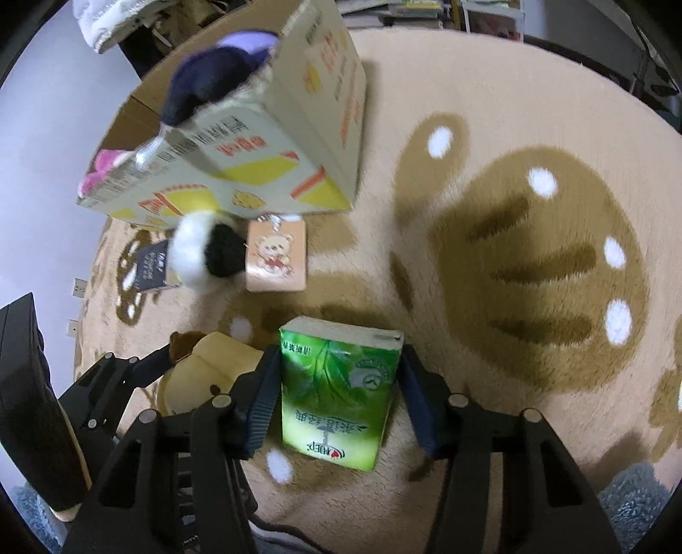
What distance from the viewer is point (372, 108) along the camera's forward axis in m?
0.180

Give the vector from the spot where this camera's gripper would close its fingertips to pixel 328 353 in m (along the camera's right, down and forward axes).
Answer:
(-0.005, -0.008, -0.025)

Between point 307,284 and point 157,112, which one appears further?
point 157,112

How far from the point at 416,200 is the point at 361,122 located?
0.078 m

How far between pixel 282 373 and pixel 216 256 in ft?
0.311

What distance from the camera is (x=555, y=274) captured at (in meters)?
0.113

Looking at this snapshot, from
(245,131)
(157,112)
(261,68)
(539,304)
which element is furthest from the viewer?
(157,112)

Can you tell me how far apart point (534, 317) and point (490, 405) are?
54mm

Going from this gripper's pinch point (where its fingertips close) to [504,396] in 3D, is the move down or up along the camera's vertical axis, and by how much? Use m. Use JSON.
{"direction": "down", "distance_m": 0.025}

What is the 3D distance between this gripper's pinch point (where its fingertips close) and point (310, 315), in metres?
0.042

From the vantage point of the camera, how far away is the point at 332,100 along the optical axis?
0.390 ft

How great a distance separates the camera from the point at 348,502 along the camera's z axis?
130 mm

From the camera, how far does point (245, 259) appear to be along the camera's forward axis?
17.3cm

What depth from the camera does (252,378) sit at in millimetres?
92

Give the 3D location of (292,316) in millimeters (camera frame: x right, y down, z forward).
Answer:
(-30, 21, 167)

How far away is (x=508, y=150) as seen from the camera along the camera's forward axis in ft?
0.441

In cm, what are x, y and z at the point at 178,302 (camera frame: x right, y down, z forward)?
(-14.9, 1.8, 21.2)

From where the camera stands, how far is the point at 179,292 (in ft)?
0.704

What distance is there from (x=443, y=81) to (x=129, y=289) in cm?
40.8

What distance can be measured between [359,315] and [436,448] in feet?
0.316

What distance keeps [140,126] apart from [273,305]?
0.268m

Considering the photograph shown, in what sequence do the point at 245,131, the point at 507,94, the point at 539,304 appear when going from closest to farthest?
the point at 245,131 < the point at 539,304 < the point at 507,94

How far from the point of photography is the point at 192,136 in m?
0.087

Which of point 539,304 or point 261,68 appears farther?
point 539,304

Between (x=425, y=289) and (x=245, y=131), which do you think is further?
(x=425, y=289)

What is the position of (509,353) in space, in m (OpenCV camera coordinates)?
(0.091, 0.038, 0.117)

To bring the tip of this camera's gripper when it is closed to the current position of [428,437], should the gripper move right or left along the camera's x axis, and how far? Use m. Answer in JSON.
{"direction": "right", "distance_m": 0.026}
